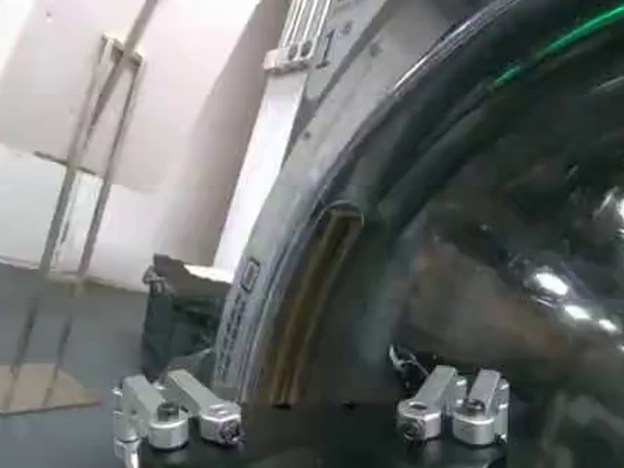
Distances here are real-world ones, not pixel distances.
The segment joining point <24, 464> and point <524, 69> has a length of 119.0 cm.
Between point <373, 127> and point <288, 398>, the object deeper in the scene is point <288, 398>.
Of point <24, 464> and point <68, 45>, the camera is closer to point <24, 464>.
The camera sees point <524, 69> at a depth of 24.7 cm.
Relative to the camera, point <30, 408> sits at a depth of 121.4 cm.
